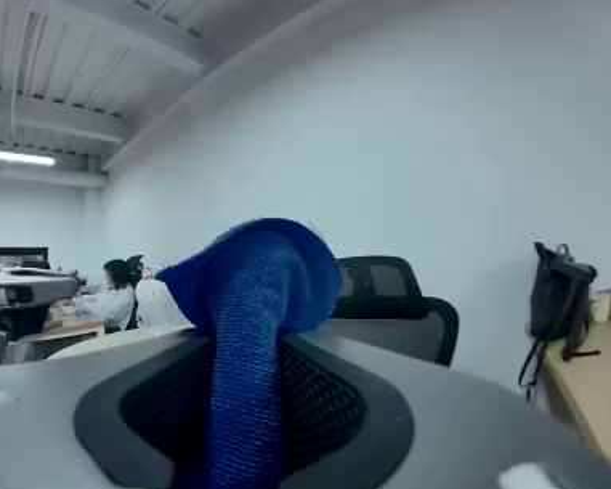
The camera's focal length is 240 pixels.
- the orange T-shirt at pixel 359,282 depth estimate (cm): no orange T-shirt in this image
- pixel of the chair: 398,290
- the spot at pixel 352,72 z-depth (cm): 104.9
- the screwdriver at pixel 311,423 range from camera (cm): not found
